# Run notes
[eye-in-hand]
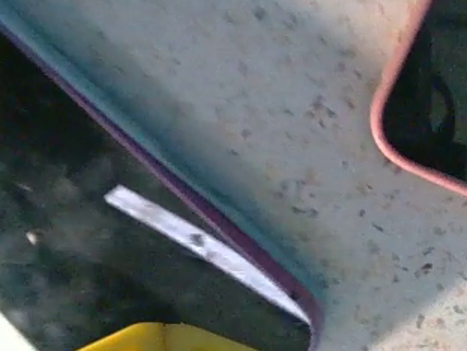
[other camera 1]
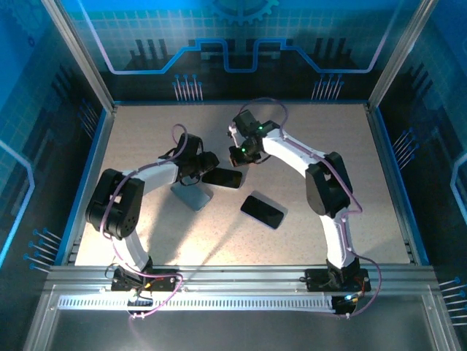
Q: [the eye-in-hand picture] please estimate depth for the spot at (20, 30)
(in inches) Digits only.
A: 6.2
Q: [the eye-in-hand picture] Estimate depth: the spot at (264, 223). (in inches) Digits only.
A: 6.4
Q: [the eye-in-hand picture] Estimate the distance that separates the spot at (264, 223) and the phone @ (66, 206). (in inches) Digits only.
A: 2.2
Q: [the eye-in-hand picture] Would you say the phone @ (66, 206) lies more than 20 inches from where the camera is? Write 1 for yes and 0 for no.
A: 0
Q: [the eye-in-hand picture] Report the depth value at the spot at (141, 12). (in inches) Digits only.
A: 6.3
